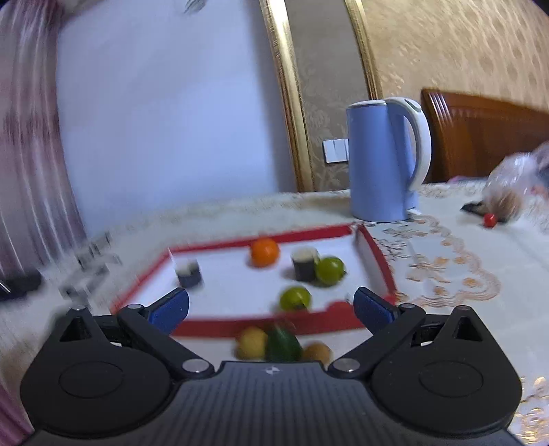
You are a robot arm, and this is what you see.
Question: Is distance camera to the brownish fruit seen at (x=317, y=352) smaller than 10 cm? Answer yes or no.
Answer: no

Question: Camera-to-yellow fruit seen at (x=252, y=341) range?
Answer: around 20.6 cm

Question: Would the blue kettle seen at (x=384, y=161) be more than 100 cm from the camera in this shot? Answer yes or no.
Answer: no

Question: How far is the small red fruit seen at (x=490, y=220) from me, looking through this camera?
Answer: around 33.0 cm

